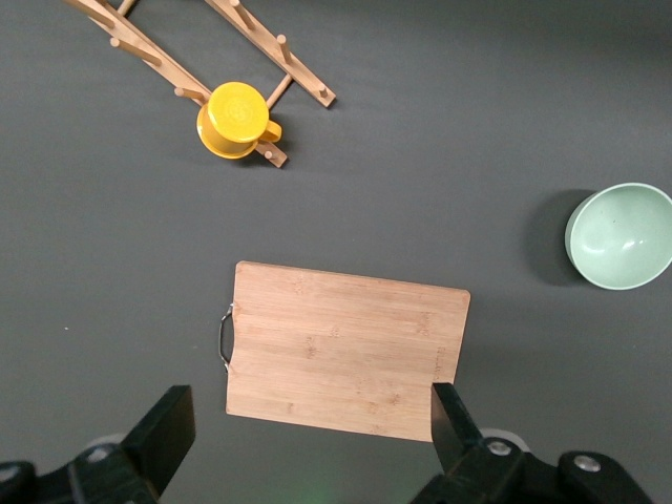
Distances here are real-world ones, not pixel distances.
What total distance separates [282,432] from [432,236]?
37.7 cm

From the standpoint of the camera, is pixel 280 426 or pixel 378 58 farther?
pixel 280 426

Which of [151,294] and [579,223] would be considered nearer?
[579,223]

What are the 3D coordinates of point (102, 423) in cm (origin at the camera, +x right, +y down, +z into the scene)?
(-37.7, 26.6, 64.1)

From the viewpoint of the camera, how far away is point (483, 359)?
597 mm

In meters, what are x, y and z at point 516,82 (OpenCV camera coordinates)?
(0.230, -0.226, 0.525)

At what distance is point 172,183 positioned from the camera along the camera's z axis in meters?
0.565

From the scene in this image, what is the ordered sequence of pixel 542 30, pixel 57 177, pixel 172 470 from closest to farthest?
pixel 172 470 < pixel 542 30 < pixel 57 177

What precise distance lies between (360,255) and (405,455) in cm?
32.5

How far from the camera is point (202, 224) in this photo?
22.61 inches

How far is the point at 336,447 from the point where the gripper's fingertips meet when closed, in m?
0.526

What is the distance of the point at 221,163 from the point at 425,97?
0.289 metres

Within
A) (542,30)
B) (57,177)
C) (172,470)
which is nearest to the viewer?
(172,470)

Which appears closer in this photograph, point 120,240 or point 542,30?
point 542,30

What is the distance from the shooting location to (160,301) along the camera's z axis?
599 millimetres

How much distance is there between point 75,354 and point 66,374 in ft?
0.124

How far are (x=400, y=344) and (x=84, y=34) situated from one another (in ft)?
1.967

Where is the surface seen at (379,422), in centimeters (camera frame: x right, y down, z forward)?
(6.1, 25.1, 61.2)

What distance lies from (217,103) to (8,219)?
1.294 feet

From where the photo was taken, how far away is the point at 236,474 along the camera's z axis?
2.130ft

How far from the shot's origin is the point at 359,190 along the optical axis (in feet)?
1.831

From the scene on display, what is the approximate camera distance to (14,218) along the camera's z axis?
1.911ft

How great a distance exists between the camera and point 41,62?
54.0 cm

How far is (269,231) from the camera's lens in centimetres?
57.3

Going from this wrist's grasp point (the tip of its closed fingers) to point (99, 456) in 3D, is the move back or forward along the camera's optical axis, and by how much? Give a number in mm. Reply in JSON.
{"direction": "back", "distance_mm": 61}

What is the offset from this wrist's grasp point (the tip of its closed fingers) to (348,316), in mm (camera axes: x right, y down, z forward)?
(23, 24, 417)

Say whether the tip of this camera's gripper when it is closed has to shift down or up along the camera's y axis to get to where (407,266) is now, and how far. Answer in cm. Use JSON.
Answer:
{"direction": "up", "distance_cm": 4.8}
